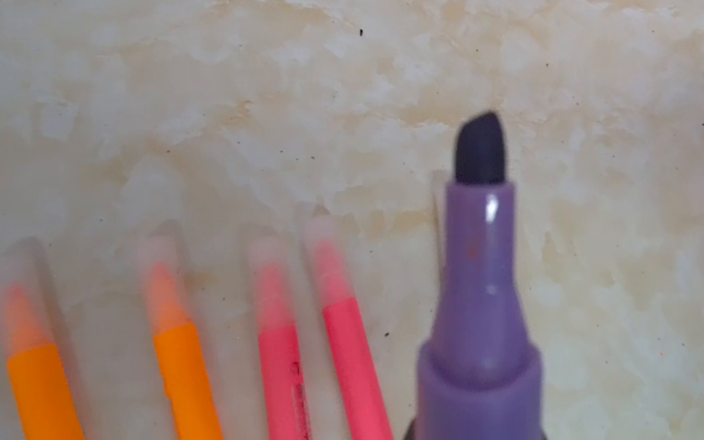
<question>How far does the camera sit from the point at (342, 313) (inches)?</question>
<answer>9 inches</answer>
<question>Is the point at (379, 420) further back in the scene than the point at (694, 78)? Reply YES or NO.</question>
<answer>NO</answer>
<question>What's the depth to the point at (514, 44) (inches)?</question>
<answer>10 inches</answer>
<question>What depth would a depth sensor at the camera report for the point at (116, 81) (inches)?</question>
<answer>10 inches</answer>
